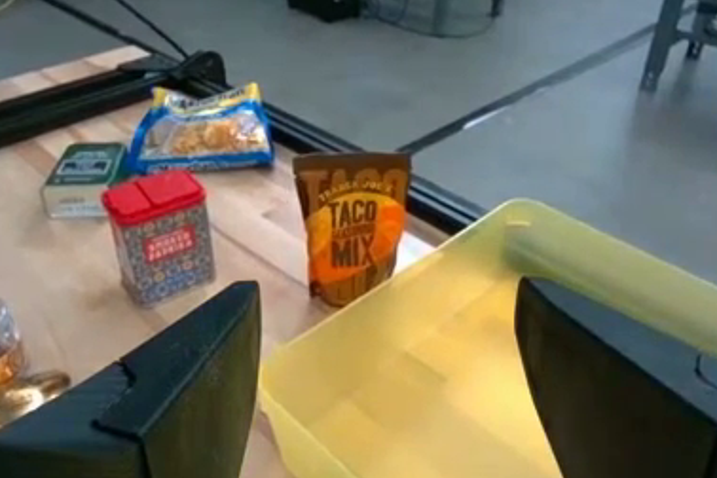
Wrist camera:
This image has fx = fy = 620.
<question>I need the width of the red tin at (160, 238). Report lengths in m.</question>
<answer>0.066m or so.</answer>
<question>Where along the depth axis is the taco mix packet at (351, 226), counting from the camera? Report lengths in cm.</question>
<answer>It's 42.5cm away.</answer>
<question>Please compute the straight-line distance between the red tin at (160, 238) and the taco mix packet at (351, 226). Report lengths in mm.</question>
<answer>It comes to 133mm.</answer>
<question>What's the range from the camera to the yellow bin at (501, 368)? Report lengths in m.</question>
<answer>About 0.411m from the camera.</answer>
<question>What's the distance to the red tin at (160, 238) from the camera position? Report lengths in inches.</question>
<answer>Roughly 16.9in.</answer>
